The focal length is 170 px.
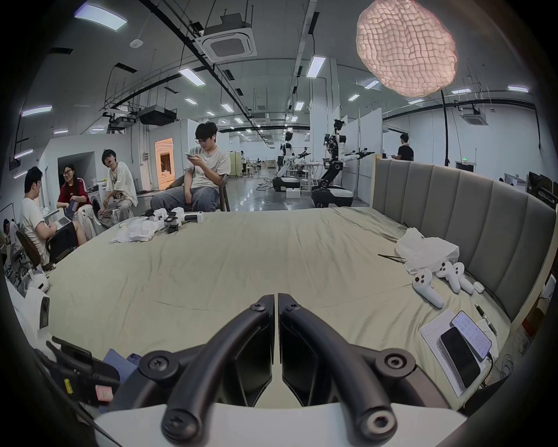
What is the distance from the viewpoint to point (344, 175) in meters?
4.03

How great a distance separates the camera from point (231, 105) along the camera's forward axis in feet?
20.16

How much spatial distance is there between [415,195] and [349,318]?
0.71m

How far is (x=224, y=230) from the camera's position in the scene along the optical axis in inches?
30.03

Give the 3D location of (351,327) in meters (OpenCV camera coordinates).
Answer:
(0.152, 0.218, 0.284)

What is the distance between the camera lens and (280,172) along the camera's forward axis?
13.625 ft

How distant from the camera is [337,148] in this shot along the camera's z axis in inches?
91.76

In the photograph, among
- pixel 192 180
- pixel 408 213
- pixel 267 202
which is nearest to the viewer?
pixel 408 213

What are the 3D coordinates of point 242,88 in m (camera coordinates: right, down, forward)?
(-1.659, -6.078, 5.712)

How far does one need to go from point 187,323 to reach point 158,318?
82mm

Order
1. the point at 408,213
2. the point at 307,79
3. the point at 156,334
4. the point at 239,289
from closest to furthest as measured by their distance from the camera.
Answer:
the point at 156,334 → the point at 239,289 → the point at 408,213 → the point at 307,79

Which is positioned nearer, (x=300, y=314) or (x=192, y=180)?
(x=300, y=314)

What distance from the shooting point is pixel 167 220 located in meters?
0.73

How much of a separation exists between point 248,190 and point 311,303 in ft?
14.57

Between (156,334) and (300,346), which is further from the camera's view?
(156,334)

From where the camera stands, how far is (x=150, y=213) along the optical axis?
2.598 feet

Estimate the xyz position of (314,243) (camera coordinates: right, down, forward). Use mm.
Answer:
(136, 76, 633)

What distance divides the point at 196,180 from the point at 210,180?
14.0 cm

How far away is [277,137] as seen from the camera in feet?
22.00

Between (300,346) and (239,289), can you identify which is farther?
(239,289)

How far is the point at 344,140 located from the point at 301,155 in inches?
70.47

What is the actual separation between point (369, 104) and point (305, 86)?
11.127 ft

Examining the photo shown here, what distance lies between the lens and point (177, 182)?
1465mm
